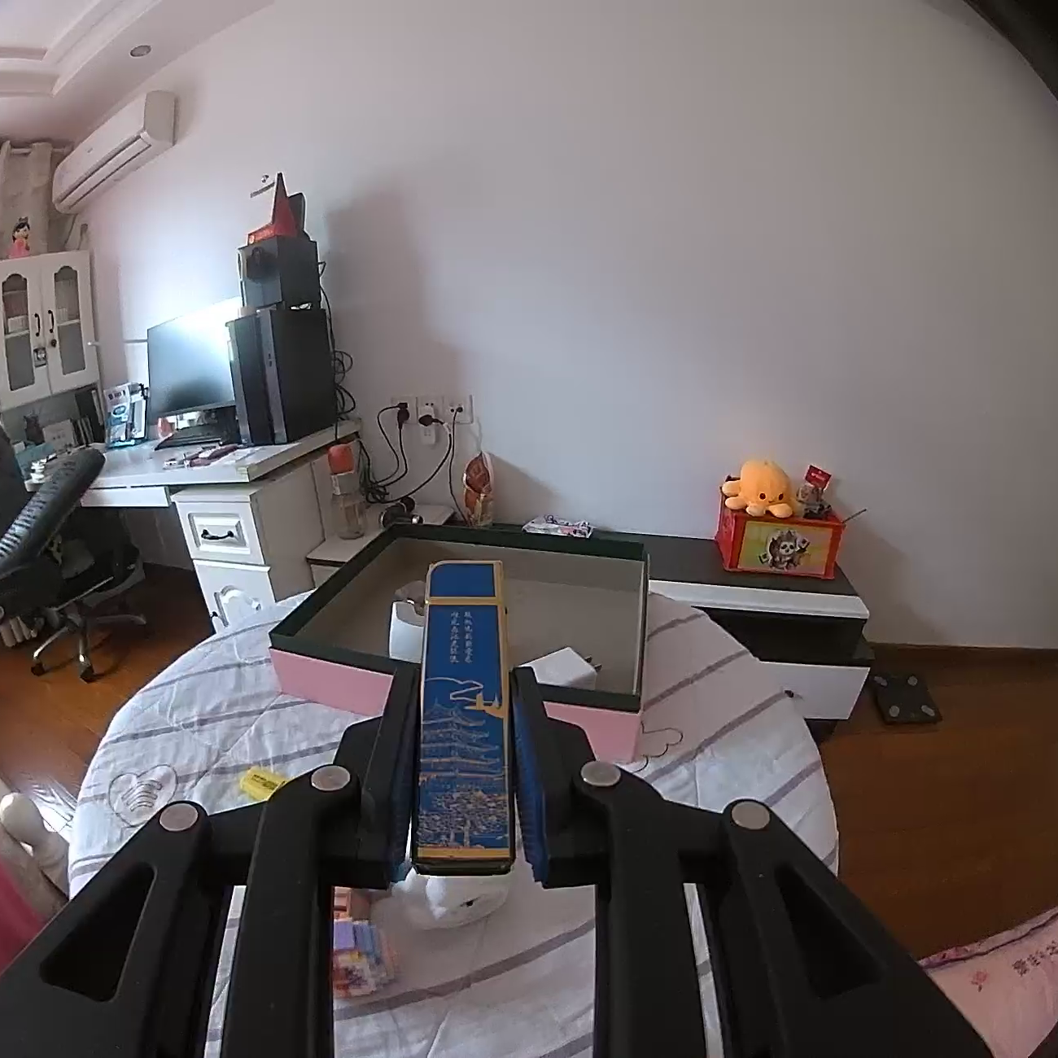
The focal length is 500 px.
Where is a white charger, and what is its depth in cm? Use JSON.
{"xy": [564, 668], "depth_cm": 36.0}
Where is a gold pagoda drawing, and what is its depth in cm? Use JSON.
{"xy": [461, 754], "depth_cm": 8.9}
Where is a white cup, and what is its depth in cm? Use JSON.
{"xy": [405, 627], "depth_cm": 37.8}
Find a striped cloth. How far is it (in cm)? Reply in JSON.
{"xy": [210, 717], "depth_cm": 35.8}
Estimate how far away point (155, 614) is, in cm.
189.6
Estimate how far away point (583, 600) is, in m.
0.489
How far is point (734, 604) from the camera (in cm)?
101.1
